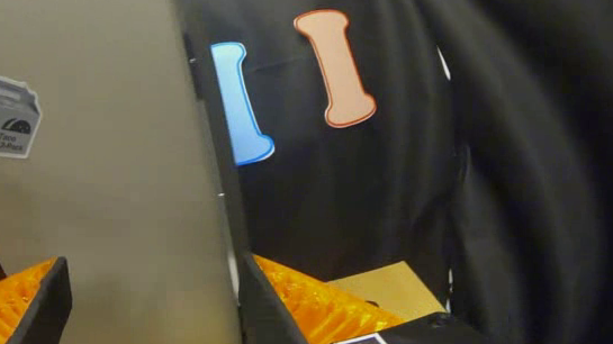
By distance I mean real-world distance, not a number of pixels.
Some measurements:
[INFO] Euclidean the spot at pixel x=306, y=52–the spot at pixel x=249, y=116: 8.8 inches.
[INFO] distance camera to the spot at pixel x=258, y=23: 29.4 inches.
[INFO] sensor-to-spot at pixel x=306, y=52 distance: 31.2 inches.
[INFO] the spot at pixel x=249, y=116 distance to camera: 29.1 inches.
